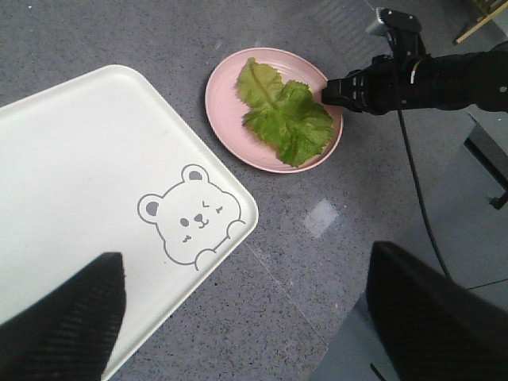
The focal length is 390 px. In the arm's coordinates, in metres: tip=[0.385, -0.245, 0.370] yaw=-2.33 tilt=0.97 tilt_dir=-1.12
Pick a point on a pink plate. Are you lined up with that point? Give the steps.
Pink plate: at (226, 110)
Going straight down, the gripper lands at: (85, 353)
Offset right in the image ≈ 0.127 m
Offset up in the image ≈ 0.309 m
Image right, in the arm's axes = (cos(yaw), sin(yaw)) = (cos(-2.33), sin(-2.33)) = (-0.688, -0.725)
Image up, in the arm's axes = (-sin(yaw), cos(yaw)) = (0.725, -0.688)
Move = offset right * image right + offset up * image up = 0.127 * (-0.688, -0.725) + 0.309 * (0.725, -0.688) = (0.137, -0.305) m
New position = tip + move = (0.385, -0.245) + (0.137, -0.305) = (0.522, -0.550) m
Distance to move = sqrt(0.137^2 + (-0.305)^2) = 0.334 m
Lined up (within 0.02 m)? 0.334 >= 0.02, so no
